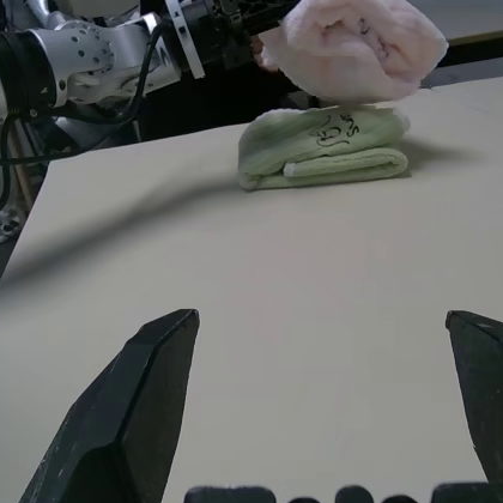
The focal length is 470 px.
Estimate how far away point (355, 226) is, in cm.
39.5
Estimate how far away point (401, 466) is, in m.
0.205
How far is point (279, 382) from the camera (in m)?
0.253
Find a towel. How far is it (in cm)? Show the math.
Position in the image: (356, 47)
Opposite edges: (262, 51), (446, 51)
Apparent size = 446 - 262 = 184 px
Real size: about 17.0 cm
Distance = focal length * real size / apparent size = 470 * 17.0 / 184 = 43.4 cm
